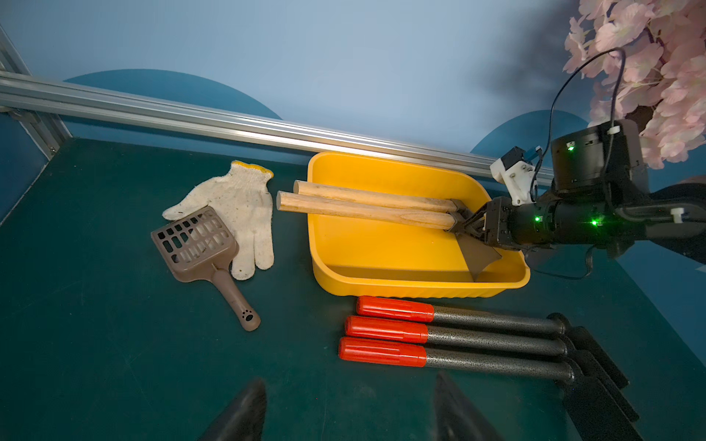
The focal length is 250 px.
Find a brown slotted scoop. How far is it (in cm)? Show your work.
Location: (197, 245)
Opposite edges: (181, 218), (246, 330)
Size in the image = √((246 - 181)² + (330 - 218)²) = 129 px
Real size ≈ 17.2 cm
Distance from the camera = focal length · real size / size in the image = 250 · 17.2 / 129 = 33.3 cm
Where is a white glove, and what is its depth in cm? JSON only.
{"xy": [236, 193], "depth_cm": 39.9}
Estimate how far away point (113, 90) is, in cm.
37.3
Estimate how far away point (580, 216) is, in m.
0.272
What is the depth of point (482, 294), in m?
0.387
